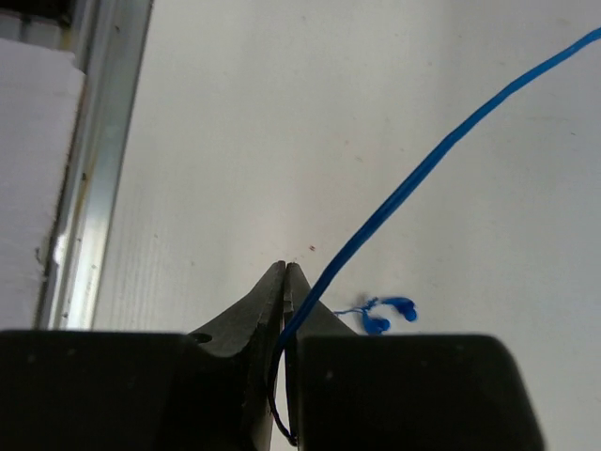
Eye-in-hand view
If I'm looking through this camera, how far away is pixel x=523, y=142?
The z-distance from the camera to pixel x=523, y=142 is 37.5 centimetres.
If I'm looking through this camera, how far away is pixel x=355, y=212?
The z-distance from the camera to pixel x=355, y=212 is 33.8 centimetres.
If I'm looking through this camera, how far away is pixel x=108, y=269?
The z-distance from the camera to pixel x=108, y=269 is 29.7 centimetres.
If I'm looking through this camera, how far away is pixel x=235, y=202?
The z-distance from the camera to pixel x=235, y=202 is 31.9 centimetres.
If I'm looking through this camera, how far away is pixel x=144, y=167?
The z-distance from the camera to pixel x=144, y=167 is 30.8 centimetres.
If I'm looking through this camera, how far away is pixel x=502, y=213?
The z-distance from the camera to pixel x=502, y=213 is 36.4 centimetres.
